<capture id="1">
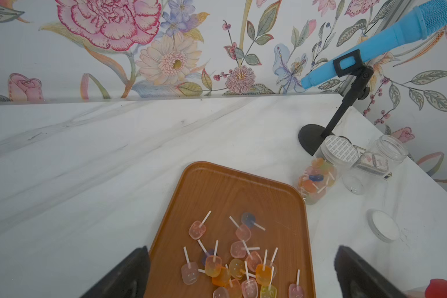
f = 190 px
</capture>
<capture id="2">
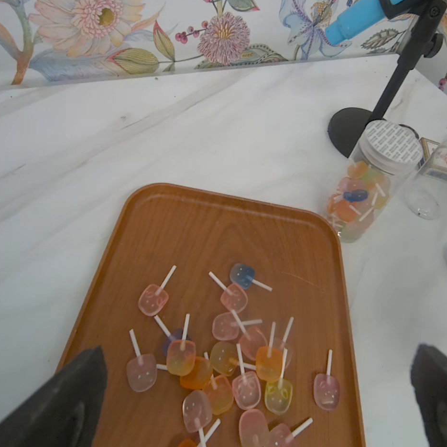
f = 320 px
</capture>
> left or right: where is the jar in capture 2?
right
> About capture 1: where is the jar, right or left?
right
